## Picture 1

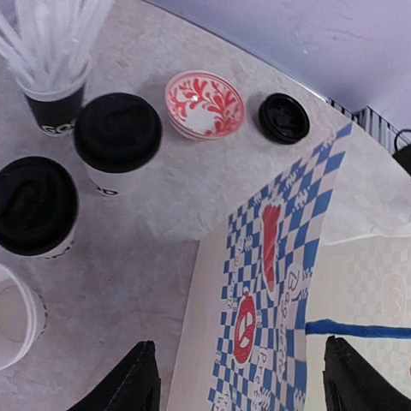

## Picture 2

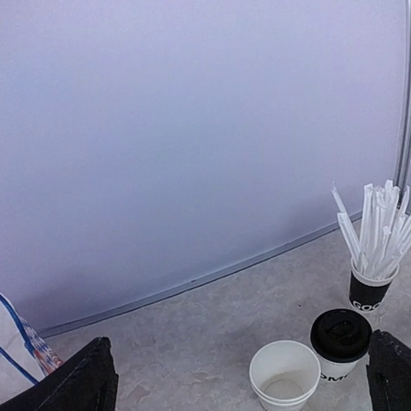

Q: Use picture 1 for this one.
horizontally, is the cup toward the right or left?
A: left
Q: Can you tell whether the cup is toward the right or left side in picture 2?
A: right
